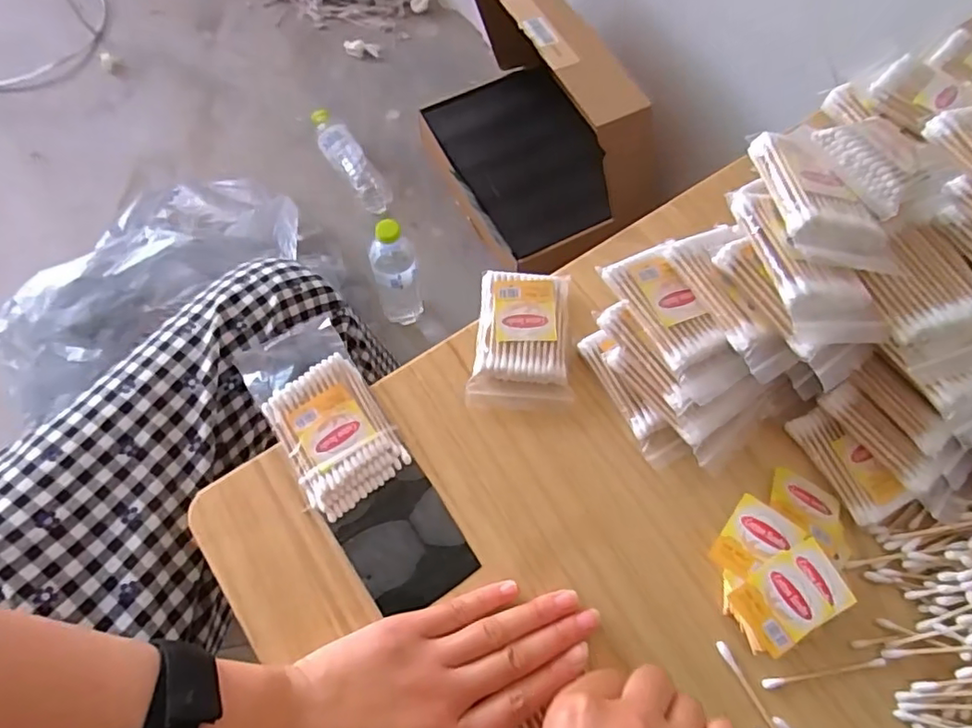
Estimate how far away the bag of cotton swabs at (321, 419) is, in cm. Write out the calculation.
Edges: (278, 335), (366, 498)
Actual size ≈ 11.4 cm
Apparent size = √((366 - 278)² + (498 - 335)²) = 185 px
Focal length ≈ 600 px
Distance from the camera = focal length × actual size / apparent size = 600 × 11.4 / 185 = 37.0 cm
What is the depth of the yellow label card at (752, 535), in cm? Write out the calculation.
Edges: (765, 503), (723, 571)
Actual size ≈ 4.5 cm
Apparent size = √((765 - 723)² + (571 - 503)²) = 80 px
Distance from the camera = focal length × actual size / apparent size = 600 × 4.5 / 80 = 33.8 cm
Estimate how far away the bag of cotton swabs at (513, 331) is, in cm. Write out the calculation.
Edges: (517, 272), (517, 406)
Actual size ≈ 8.7 cm
Apparent size = 406 - 272 = 134 px
Distance from the camera = focal length × actual size / apparent size = 600 × 8.7 / 134 = 39.0 cm
